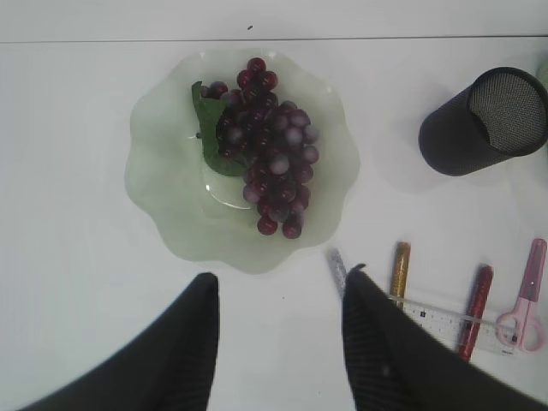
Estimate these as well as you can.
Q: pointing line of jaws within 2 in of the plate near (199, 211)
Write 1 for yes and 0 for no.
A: 0
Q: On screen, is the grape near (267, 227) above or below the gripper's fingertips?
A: above
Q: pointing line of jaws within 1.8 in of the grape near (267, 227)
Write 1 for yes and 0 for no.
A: 0
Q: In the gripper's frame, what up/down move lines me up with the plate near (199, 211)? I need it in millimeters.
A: 100 mm down
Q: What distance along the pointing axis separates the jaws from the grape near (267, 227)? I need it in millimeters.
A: 236 mm
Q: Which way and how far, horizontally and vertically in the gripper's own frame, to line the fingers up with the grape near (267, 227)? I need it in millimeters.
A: 10 mm left, 91 mm down
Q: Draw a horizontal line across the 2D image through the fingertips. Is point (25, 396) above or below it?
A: below
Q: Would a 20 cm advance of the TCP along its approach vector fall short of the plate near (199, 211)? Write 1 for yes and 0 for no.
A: 1
